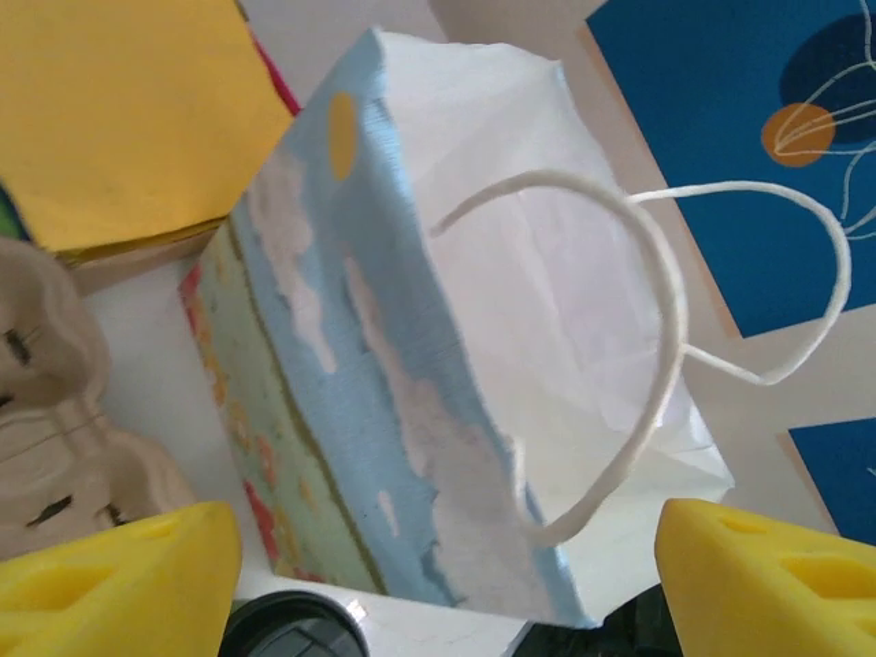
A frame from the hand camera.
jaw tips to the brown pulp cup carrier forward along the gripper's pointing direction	14.5 centimetres
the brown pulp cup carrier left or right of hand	Left
